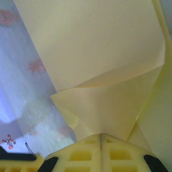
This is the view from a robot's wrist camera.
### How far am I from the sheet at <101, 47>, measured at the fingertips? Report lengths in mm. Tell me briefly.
Close to 61 millimetres.

